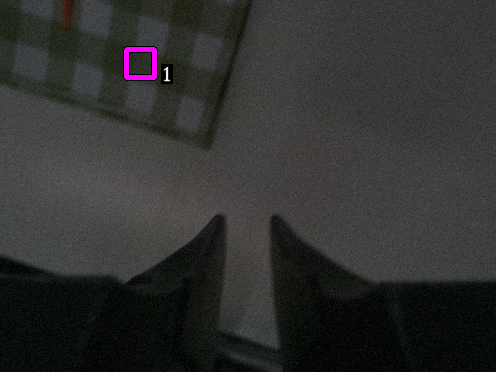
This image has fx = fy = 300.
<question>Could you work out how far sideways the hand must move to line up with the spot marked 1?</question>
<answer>8.8cm left</answer>
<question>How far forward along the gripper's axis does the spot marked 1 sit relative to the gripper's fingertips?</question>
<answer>approx. 15.5cm</answer>
